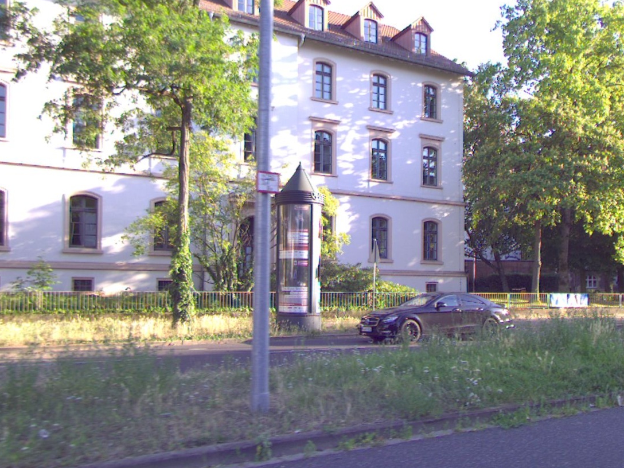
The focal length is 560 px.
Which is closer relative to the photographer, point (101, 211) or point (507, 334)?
point (507, 334)

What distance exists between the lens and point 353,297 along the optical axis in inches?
955

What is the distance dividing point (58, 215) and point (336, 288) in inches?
470

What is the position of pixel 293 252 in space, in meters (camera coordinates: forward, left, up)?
(18.44, 0.59, -0.57)

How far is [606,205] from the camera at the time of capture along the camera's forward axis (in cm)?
2461

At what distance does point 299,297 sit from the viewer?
18360 mm

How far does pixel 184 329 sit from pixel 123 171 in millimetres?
11479

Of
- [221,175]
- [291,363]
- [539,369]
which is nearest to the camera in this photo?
[539,369]

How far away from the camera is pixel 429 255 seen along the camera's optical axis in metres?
32.5

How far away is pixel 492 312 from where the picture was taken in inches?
403

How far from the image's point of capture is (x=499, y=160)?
26.4 m

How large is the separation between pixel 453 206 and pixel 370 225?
228 inches

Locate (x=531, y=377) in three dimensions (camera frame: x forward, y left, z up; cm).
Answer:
(662, -265, -166)

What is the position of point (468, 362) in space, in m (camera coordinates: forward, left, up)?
(6.96, -1.97, -1.56)

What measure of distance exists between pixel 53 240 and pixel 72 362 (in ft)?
63.4

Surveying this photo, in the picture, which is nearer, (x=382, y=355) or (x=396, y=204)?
(x=382, y=355)

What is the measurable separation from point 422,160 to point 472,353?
98.2 feet

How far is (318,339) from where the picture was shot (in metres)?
15.5

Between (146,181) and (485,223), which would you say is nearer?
(146,181)

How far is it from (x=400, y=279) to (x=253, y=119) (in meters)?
26.4

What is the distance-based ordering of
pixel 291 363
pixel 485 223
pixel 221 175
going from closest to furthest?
pixel 291 363, pixel 221 175, pixel 485 223

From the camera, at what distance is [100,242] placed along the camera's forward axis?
24717 millimetres

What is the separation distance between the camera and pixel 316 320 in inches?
738
